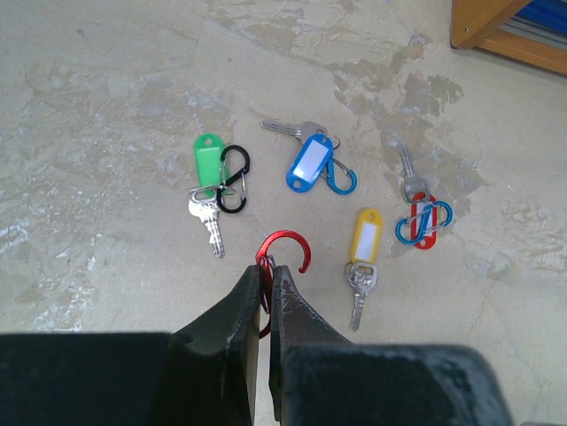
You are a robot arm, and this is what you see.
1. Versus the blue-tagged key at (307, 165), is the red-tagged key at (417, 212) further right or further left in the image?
right
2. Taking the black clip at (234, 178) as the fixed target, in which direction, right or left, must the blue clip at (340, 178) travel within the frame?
left
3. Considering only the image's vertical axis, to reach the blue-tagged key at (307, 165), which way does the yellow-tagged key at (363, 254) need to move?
up
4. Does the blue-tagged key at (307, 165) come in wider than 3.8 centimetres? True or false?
false
